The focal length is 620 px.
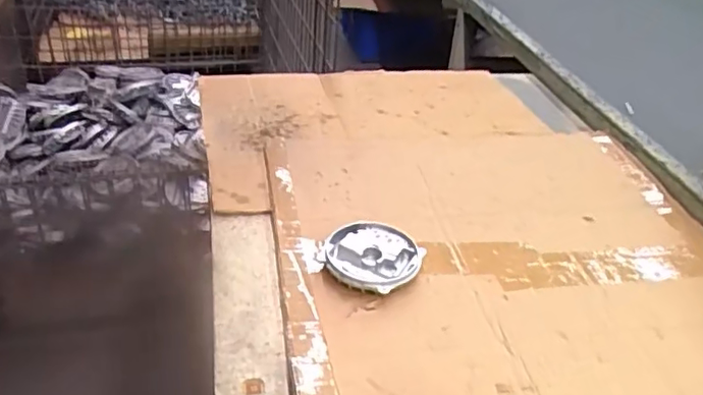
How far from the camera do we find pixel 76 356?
4.371 feet

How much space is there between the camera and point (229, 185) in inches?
32.88

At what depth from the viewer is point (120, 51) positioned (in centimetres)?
267.4

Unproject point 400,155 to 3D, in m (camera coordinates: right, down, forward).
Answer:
(0.077, -0.066, 0.959)

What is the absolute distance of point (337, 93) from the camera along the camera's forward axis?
1.094 m

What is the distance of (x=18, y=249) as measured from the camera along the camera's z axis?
1347 mm

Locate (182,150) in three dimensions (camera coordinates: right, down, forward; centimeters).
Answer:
(-41.0, -11.5, 149.4)

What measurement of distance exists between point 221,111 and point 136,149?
502mm

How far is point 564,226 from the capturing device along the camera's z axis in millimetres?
830

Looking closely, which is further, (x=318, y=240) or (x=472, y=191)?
(x=472, y=191)

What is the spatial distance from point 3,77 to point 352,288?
202.9 centimetres

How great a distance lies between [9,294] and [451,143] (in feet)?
3.361

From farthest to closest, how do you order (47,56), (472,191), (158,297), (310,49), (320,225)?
(47,56) → (310,49) → (158,297) → (472,191) → (320,225)

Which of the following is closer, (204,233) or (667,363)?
(667,363)

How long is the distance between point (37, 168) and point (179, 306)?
47.5 centimetres

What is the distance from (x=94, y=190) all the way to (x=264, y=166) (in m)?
0.646

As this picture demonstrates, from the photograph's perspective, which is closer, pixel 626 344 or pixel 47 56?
pixel 626 344

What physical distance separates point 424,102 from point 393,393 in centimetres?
65.0

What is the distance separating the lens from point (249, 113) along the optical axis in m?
1.029

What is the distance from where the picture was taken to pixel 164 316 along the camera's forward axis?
1385mm

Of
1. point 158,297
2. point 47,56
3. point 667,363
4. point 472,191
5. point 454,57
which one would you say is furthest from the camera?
point 47,56

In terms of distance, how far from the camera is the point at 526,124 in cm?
105.1

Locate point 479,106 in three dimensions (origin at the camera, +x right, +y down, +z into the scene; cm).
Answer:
(23.0, -16.4, 110.5)
